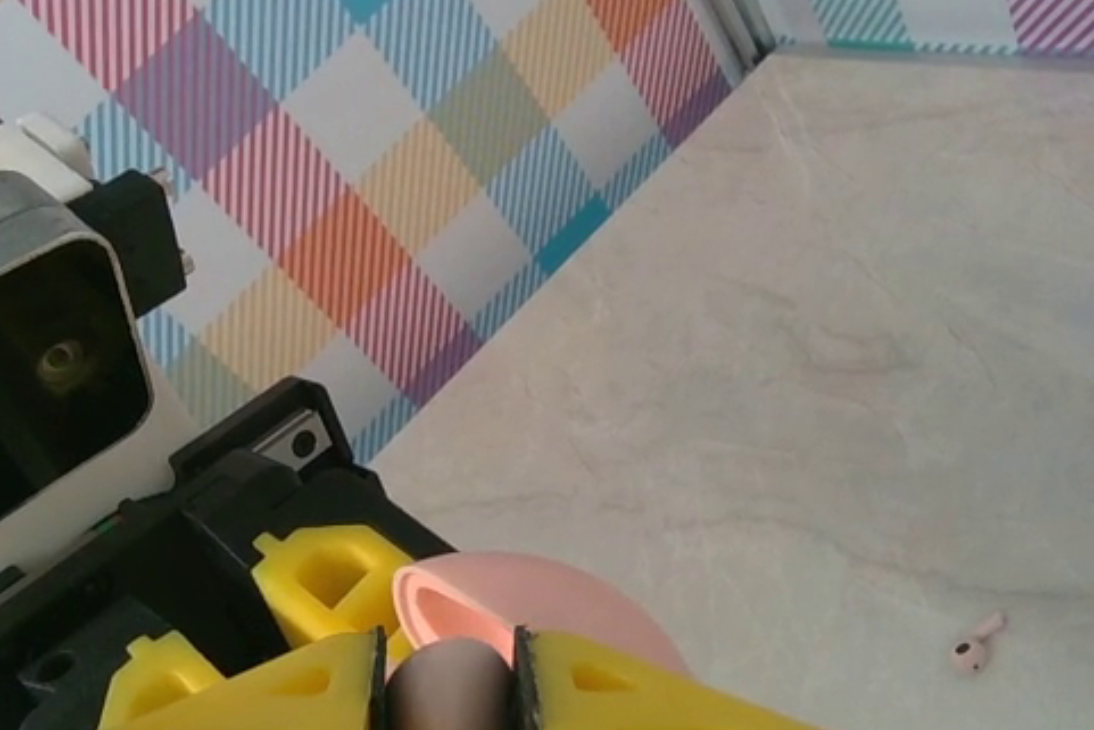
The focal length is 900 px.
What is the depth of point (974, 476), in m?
0.44
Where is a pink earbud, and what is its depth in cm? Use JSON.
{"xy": [972, 651], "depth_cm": 38.2}
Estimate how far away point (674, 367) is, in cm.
61.0
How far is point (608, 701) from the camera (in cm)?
7.2
